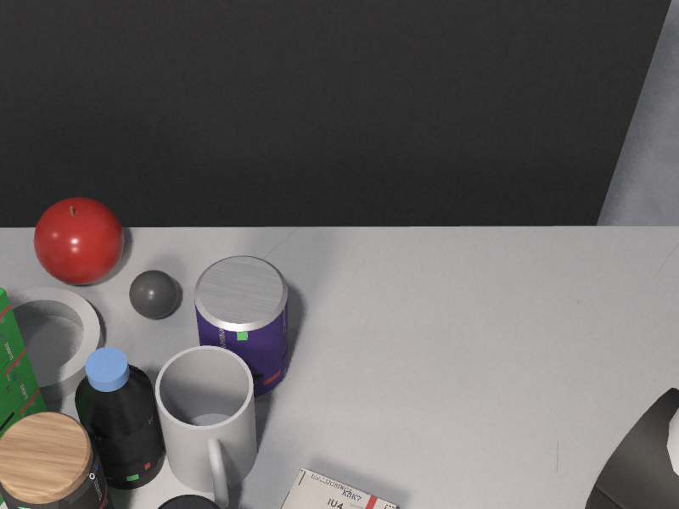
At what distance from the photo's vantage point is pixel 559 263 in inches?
41.30

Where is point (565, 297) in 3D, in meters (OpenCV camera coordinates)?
(0.207, 0.039, 1.025)

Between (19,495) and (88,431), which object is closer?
(19,495)

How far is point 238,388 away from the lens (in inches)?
34.90

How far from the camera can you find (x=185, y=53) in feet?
4.022

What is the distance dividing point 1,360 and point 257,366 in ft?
0.684

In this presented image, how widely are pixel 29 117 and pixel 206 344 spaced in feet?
1.711

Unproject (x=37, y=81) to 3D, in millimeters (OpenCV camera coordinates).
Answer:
(-337, -194, 1251)

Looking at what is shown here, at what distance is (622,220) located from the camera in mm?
2195

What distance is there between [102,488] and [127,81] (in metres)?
0.596

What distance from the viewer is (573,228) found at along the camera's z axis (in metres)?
1.076

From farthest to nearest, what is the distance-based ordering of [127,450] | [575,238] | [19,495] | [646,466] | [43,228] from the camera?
[575,238] > [43,228] > [127,450] > [646,466] > [19,495]

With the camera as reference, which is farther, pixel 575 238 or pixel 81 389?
pixel 575 238

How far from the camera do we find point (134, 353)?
973 millimetres

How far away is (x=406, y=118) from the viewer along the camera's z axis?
1315mm

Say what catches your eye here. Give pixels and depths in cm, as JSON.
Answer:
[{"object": "can", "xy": [246, 316], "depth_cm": 86.8}, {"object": "ball", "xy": [154, 293], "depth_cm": 96.5}]

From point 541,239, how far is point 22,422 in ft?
1.722

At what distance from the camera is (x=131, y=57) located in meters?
1.228
